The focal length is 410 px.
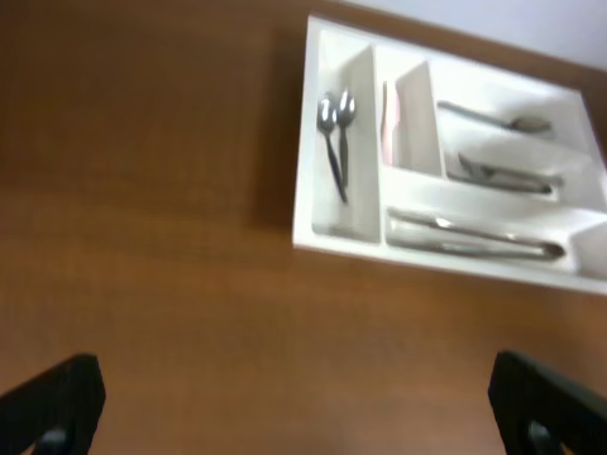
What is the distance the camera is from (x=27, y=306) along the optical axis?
346mm

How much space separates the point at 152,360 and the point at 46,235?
15.4 cm

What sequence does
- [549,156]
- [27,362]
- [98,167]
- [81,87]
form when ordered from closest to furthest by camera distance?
[27,362] → [98,167] → [81,87] → [549,156]

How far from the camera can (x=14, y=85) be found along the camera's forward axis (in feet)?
1.422

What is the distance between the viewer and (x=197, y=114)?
48.2 cm

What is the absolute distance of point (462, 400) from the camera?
0.417 metres

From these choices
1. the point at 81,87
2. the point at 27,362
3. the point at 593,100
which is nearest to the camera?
the point at 27,362

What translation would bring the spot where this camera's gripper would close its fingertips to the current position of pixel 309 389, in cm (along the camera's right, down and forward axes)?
(0.7, 11.7, 28.5)

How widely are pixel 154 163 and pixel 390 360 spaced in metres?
0.320

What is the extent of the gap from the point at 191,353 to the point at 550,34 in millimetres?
780

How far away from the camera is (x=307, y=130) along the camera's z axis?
45.3 centimetres

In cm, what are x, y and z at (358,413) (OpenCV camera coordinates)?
(5.1, 17.4, 38.2)

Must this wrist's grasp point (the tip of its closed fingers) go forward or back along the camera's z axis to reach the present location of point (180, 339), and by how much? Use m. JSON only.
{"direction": "forward", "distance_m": 0.273}

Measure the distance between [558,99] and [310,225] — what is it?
46.5 centimetres

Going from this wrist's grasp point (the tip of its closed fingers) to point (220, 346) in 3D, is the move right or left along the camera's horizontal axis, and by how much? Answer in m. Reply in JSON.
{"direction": "left", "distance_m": 0.074}

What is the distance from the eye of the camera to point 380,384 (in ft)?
1.313

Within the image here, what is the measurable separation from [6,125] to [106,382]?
0.280 m

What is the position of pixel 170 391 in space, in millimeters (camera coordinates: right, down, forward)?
(-114, 140, 348)

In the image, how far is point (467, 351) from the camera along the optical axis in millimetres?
442

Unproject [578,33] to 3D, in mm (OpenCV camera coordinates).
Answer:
(478, -337, 711)

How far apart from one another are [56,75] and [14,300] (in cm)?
25.8

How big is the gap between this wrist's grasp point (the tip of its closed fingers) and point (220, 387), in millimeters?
295

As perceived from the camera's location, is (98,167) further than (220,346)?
Yes

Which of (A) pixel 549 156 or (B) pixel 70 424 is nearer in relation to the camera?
(B) pixel 70 424

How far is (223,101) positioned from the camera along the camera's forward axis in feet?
1.640

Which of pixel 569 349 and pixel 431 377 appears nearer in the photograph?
pixel 431 377

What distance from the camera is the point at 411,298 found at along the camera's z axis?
0.452 metres
